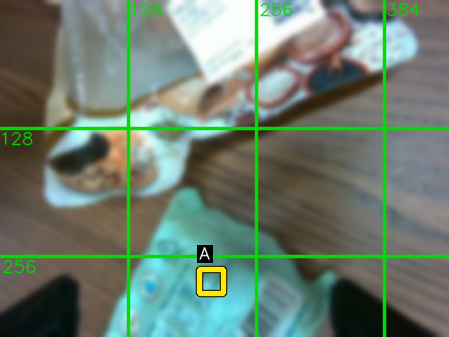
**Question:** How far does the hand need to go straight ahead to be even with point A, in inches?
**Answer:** 1.1

